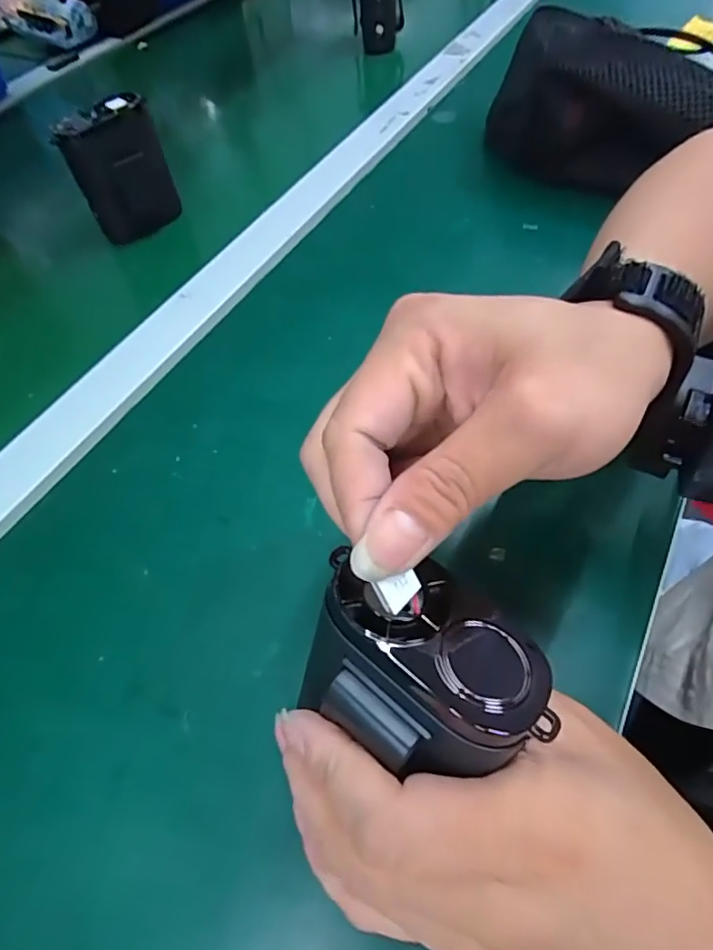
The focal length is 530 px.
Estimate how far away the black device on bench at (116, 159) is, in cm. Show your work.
Edges: (93, 105), (158, 230)
Physical span ≈ 10.8 cm
Apparent span = sqrt((158 - 93)^2 + (230 - 105)^2) = 141 px
Depth = focal length * physical span / apparent span = 530 * 10.8 / 141 = 40.6 cm
